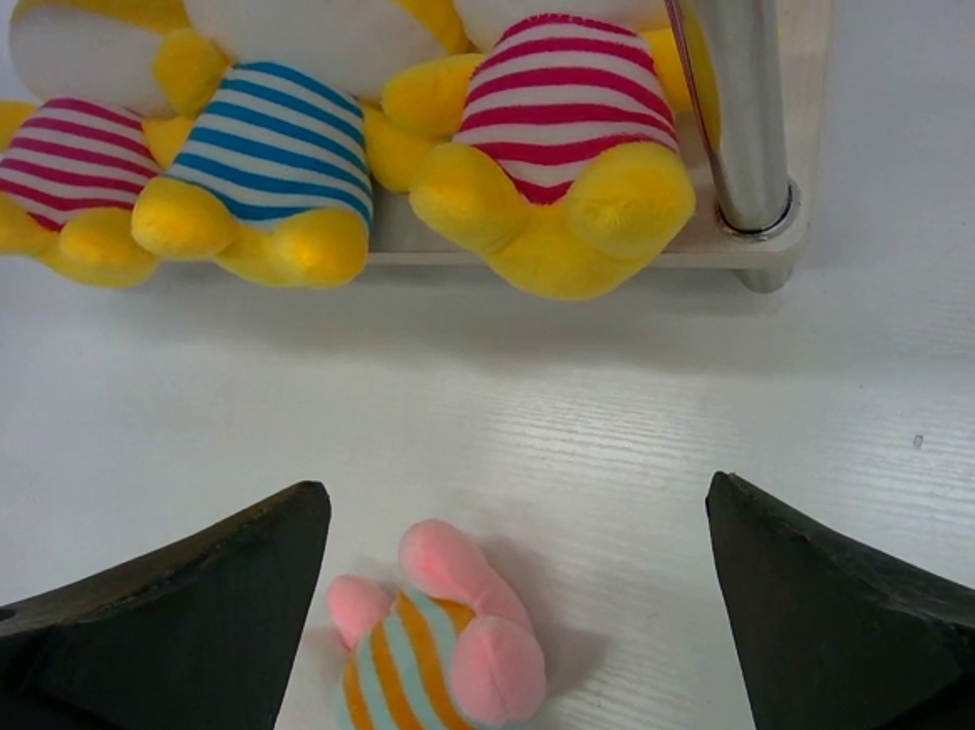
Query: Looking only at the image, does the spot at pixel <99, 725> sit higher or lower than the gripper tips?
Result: lower
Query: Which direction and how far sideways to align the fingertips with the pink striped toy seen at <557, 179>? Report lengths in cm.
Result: right 1.1 cm
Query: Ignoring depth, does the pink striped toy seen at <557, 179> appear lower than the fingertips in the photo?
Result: no
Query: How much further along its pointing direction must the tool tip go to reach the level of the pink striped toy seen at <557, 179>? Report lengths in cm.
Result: 11.2 cm
